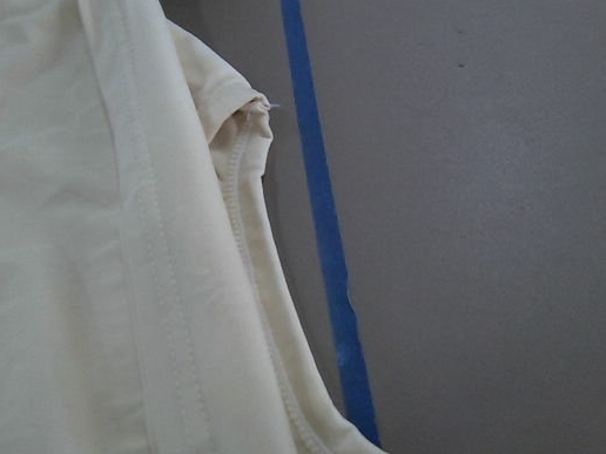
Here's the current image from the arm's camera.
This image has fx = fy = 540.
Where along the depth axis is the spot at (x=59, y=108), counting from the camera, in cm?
28.1cm.
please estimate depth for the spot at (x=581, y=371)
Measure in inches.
7.1in.
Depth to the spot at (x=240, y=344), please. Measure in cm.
19.3cm.
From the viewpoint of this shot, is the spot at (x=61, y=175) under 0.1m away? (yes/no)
No.
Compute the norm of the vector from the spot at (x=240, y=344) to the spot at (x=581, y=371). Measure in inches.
4.7in.
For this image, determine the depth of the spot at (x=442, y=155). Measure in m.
0.231m.
